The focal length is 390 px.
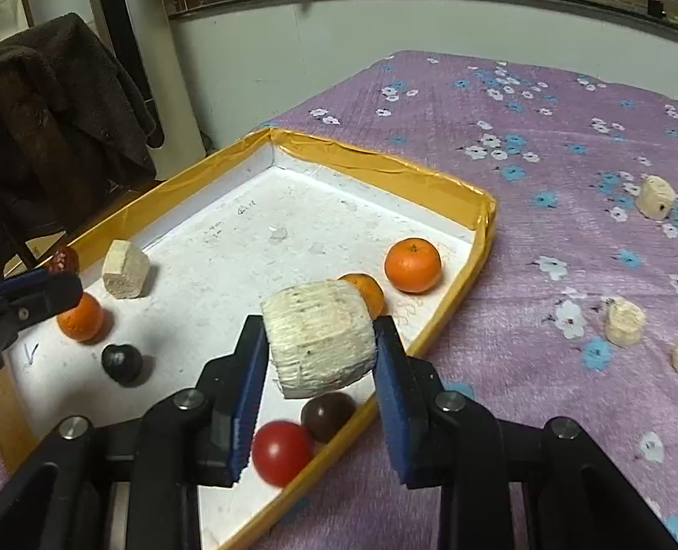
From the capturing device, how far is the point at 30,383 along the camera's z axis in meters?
0.19

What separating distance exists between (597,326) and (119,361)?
0.918 ft

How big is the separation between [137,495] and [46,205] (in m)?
0.97

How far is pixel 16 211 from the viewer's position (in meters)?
0.66

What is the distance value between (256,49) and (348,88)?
127.1 centimetres

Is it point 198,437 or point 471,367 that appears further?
point 471,367

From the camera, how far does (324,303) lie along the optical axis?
0.353 ft

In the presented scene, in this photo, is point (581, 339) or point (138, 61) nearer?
point (581, 339)

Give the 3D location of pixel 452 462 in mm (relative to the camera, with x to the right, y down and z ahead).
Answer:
(22, 36, 66)

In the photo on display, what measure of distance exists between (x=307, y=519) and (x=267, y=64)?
1.72 metres

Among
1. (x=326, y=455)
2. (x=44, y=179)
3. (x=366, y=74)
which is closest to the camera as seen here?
(x=326, y=455)

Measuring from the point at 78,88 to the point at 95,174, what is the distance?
0.779ft

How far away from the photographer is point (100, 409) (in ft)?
0.61

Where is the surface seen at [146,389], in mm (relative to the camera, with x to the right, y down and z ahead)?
(-108, 68, 197)

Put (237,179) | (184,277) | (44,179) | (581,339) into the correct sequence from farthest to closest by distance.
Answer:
(44,179)
(237,179)
(184,277)
(581,339)

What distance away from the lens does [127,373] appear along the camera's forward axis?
19.2 cm

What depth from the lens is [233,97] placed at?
68.25 inches

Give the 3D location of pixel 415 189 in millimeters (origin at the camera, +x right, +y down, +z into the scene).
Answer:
(56, -61, 275)

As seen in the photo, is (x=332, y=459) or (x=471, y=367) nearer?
(x=332, y=459)

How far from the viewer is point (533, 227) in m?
0.27

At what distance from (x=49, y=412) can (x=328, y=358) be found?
20.1cm

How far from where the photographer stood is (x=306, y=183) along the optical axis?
328 millimetres

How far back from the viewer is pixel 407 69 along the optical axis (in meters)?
0.54
